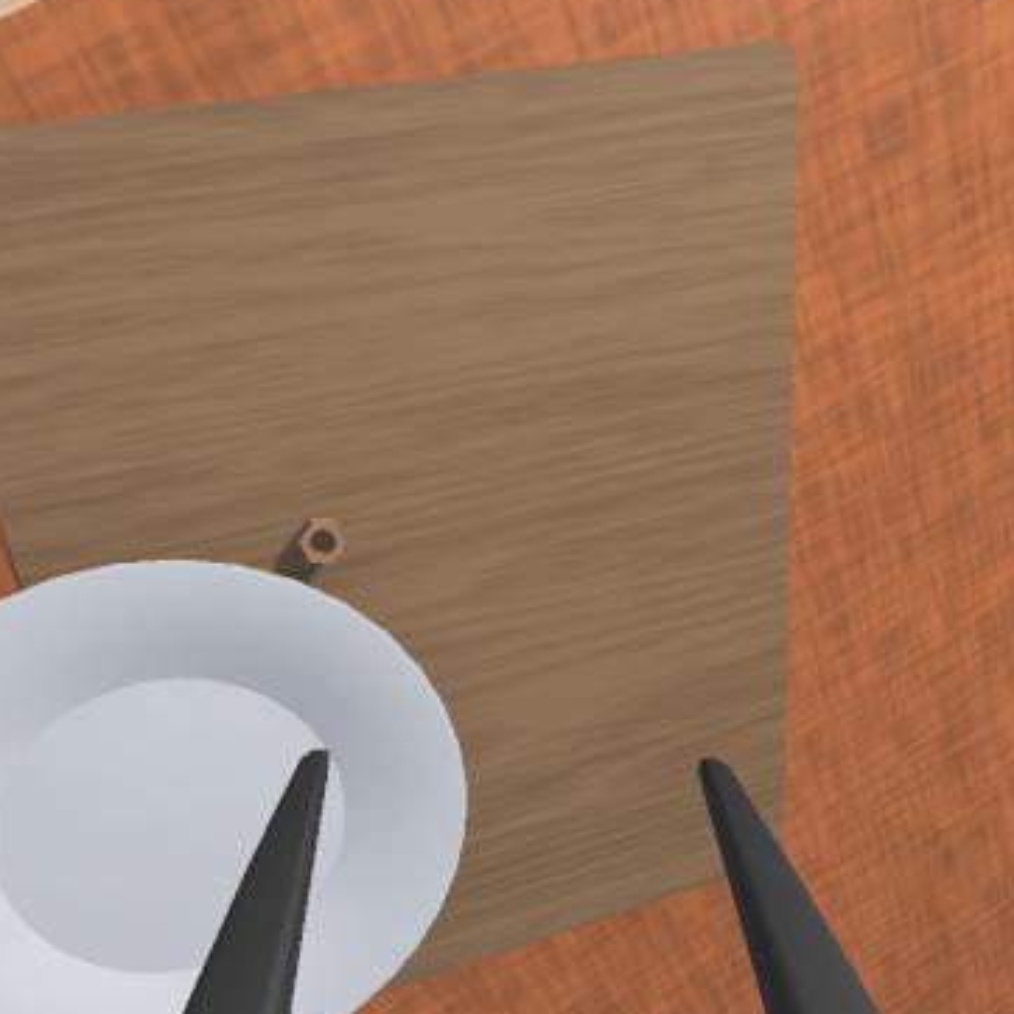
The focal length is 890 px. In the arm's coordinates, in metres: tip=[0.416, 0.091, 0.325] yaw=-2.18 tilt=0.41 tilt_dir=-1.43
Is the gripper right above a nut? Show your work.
Nut: at (320, 553)
Going straight down, the gripper lands at: (279, 457)
Error right in the picture: about 0.014 m
Error up in the picture: about -0.038 m
Picture right, in the arm's axes = (cos(yaw), sin(yaw)) = (cos(-2.18), sin(-2.18)) = (-0.572, -0.820)
Picture up, in the arm's axes = (-sin(yaw), cos(yaw)) = (0.820, -0.572)
Move = error right * picture right + error up * picture up = 0.014 * (-0.572, -0.820) + (-0.038) * (0.820, -0.572) = (-0.039, 0.010) m
Target = tip + move = (0.416, 0.091) + (-0.039, 0.010) = (0.377, 0.101) m
Length of the move = sqrt((-0.039)^2 + 0.010^2) = 0.040 m
Lined up (within 0.02 m)? 0.040 >= 0.02, so no
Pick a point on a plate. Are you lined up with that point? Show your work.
Plate: at (133, 813)
Going straight down, the gripper lands at: (279, 457)
Error right in the picture: about -0.067 m
Error up in the picture: about -0.145 m
Picture right, in the arm's axes = (cos(yaw), sin(yaw)) = (cos(-2.18), sin(-2.18)) = (-0.572, -0.820)
Picture up, in the arm's axes = (-sin(yaw), cos(yaw)) = (0.820, -0.572)
Move = error right * picture right + error up * picture up = -0.067 * (-0.572, -0.820) + (-0.145) * (0.820, -0.572) = (-0.081, 0.138) m
Target = tip + move = (0.416, 0.091) + (-0.081, 0.138) = (0.335, 0.229) m
Length of the move = sqrt((-0.081)^2 + 0.138^2) = 0.160 m
Lined up (within 0.02 m)? 0.160 >= 0.02, so no
